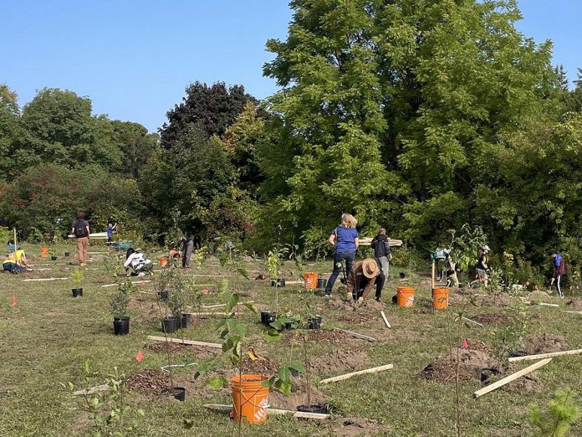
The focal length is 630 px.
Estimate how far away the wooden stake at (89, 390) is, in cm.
681.2
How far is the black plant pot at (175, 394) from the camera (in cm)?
664.3
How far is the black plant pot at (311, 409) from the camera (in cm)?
627.3
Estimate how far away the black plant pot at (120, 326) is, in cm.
1019.5
